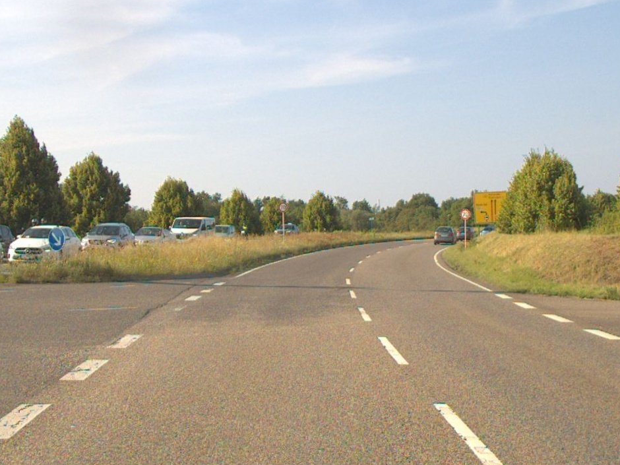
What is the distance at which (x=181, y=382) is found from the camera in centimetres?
1037

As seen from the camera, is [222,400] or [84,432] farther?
[222,400]

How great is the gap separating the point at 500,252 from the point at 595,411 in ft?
118

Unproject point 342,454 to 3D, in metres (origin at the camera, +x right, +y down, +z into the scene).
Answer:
(0.22, 1.45, 7.28)

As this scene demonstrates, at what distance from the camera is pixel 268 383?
34.7 ft

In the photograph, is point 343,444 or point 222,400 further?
point 222,400

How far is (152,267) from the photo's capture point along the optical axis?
1179 inches

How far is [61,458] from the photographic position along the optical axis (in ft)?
23.2

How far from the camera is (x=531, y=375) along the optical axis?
11.5m

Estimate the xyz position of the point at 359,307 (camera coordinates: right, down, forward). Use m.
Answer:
(0.98, 1.41, 21.10)

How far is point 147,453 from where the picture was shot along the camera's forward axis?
746cm

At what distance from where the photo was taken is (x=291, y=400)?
9.56 m

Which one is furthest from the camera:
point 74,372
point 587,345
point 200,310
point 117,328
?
point 200,310

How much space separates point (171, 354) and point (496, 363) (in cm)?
384

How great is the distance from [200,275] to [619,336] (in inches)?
680

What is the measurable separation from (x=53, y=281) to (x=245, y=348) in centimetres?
1472

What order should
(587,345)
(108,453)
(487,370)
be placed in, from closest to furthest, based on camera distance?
1. (108,453)
2. (487,370)
3. (587,345)

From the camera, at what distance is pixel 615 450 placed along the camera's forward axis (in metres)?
7.73

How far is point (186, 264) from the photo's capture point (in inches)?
1266

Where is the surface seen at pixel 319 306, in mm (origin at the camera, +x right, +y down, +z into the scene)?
(191, 1408, 21403)

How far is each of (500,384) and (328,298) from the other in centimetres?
1309

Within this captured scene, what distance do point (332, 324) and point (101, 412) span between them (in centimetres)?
874
